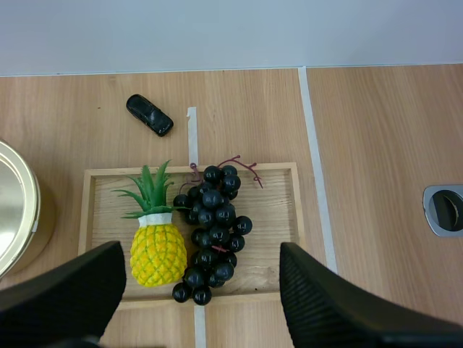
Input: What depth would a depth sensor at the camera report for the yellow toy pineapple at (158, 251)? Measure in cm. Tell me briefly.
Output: Close to 28 centimetres.
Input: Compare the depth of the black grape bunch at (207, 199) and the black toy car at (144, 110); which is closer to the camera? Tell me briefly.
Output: The black grape bunch is in front.
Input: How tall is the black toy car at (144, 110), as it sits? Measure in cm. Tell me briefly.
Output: It stands 2 centimetres high.
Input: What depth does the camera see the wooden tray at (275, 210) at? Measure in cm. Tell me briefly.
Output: 35 centimetres from the camera.
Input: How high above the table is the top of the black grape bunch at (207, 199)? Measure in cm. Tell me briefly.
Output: Its top is 7 centimetres up.
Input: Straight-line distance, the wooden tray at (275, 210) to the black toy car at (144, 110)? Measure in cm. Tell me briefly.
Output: Estimated: 21 centimetres.
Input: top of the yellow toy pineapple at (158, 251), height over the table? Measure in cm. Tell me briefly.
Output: It reaches 7 centimetres.
